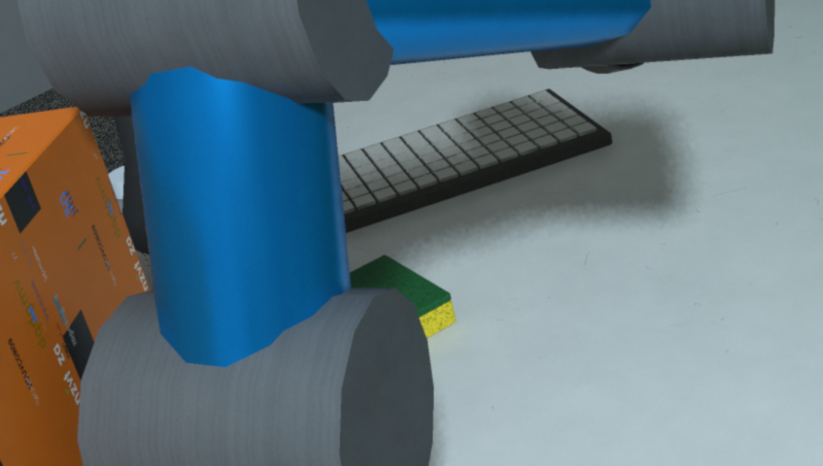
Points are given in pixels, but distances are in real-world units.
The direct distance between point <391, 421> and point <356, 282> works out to 43.5 cm.
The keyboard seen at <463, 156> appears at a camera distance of 102.8 cm.
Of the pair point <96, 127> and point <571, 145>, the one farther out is point <96, 127>.
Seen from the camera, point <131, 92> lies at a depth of 40.2 cm.
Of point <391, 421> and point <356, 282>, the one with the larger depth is point <356, 282>.
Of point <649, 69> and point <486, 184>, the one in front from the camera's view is point <486, 184>.
